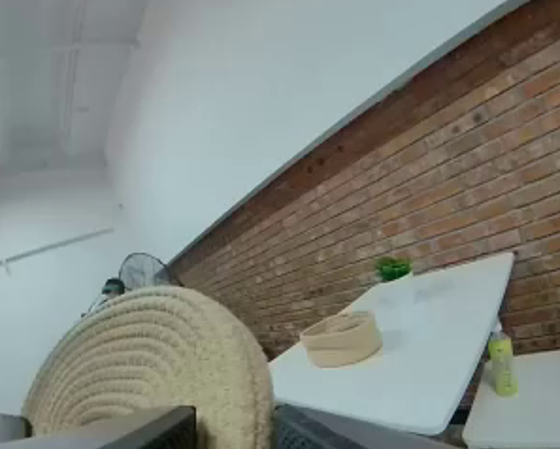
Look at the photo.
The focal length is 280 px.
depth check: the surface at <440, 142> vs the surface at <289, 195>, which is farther the surface at <289, 195>
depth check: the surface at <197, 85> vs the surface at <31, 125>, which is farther the surface at <31, 125>
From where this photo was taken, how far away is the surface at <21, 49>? 1.48 metres
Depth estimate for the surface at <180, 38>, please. 1.65 metres
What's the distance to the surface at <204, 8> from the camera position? 1.43 metres
